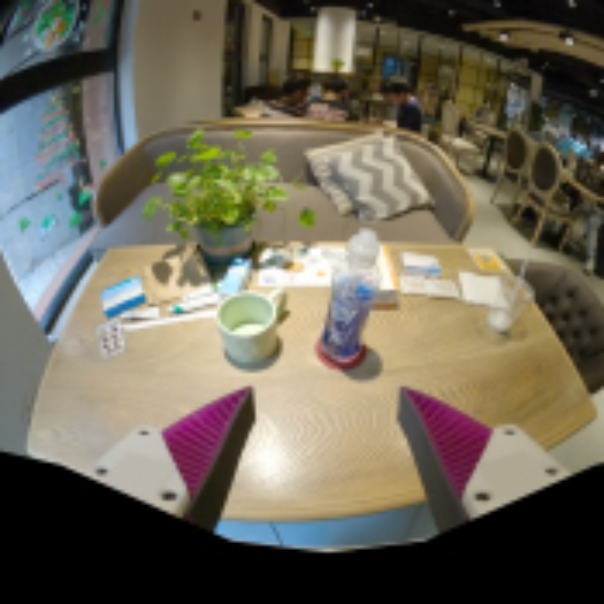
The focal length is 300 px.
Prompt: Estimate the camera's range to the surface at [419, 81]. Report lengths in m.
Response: Close to 4.626 m.

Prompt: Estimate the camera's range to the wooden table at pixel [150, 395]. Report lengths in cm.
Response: Around 44.7 cm.

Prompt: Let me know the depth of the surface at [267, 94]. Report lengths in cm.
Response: I'd estimate 315.3 cm.

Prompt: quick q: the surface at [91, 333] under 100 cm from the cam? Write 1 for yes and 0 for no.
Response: 1

